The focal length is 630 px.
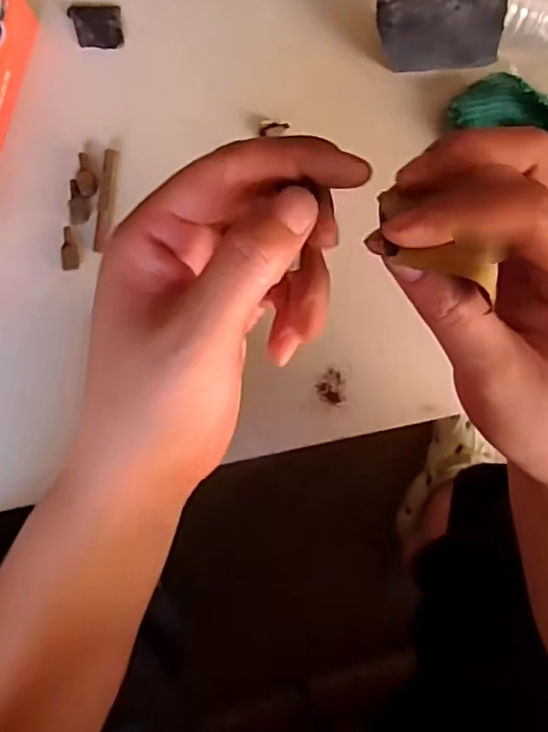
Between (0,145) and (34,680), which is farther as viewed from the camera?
(0,145)

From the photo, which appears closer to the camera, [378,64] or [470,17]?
[470,17]

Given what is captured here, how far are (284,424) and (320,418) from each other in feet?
0.085

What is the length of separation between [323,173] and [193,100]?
0.903 ft

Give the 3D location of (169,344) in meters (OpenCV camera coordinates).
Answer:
(-0.031, -0.008, 0.194)

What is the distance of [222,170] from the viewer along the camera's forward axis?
200 mm

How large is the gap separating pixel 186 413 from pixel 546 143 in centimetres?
14.7

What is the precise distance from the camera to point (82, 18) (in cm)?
41.1

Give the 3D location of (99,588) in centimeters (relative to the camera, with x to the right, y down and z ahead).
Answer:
(-6.6, 8.2, 26.4)

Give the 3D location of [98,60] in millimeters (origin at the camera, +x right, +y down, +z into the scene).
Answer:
(-122, -212, 418)

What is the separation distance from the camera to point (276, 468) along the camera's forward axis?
76.4cm

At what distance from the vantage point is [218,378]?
20.0cm

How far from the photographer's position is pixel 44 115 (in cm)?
41.5

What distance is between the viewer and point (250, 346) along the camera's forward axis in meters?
0.427

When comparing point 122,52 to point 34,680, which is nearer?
point 34,680

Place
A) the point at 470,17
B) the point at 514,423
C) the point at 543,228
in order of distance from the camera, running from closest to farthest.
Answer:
the point at 543,228 → the point at 514,423 → the point at 470,17

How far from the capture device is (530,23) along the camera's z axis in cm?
38.8

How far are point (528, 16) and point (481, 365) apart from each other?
0.308m

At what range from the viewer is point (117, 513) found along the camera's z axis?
22.5 centimetres

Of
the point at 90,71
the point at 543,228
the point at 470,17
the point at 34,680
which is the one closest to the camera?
the point at 543,228

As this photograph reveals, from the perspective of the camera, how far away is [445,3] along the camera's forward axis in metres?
0.374

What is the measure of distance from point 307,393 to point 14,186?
243mm

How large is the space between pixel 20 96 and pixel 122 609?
0.324 meters
